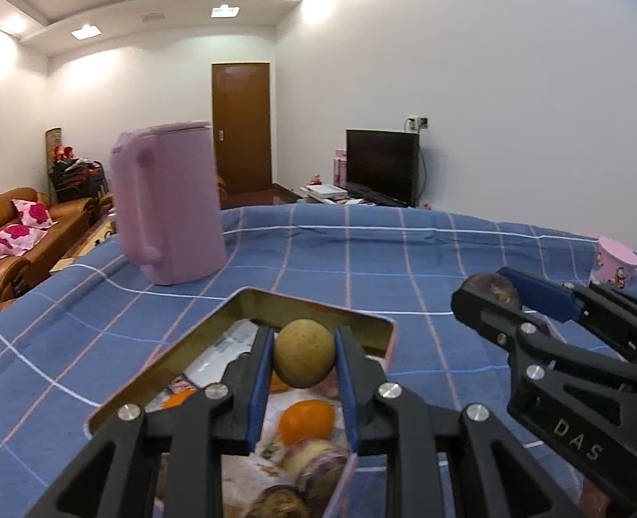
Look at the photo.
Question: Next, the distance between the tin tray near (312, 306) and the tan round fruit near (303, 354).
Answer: Close to 150 mm.

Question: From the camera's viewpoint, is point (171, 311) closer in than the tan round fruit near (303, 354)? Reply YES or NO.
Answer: NO.

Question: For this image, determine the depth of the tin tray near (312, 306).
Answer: 253 mm, roughly.

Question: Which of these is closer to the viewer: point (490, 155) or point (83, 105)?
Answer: I'd say point (490, 155).

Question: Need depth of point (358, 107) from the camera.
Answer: Depth: 2171 mm.

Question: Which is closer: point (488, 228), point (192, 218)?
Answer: Going with point (192, 218).

